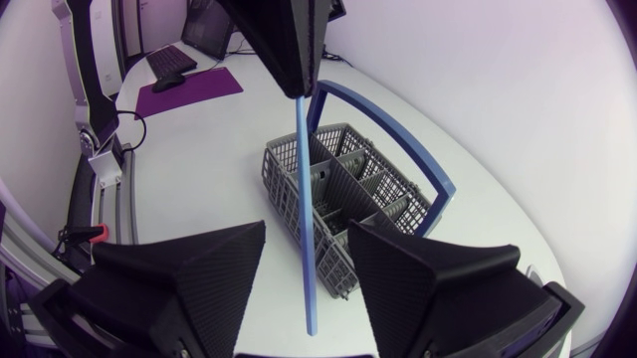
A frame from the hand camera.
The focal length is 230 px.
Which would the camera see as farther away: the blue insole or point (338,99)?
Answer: no blue insole visible
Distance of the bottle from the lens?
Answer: bottle not visible
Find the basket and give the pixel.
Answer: (343,189)
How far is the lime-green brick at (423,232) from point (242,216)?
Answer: lime-green brick not found
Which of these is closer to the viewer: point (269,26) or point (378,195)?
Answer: point (269,26)
